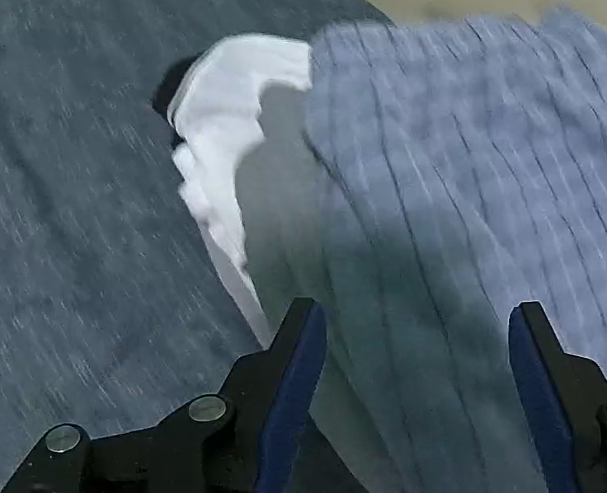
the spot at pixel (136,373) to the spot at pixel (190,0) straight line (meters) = 0.368
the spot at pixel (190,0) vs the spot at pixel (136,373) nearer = spot at pixel (136,373)
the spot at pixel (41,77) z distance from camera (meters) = 0.413
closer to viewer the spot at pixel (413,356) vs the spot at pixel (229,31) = spot at pixel (413,356)
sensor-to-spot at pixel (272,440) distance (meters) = 0.079
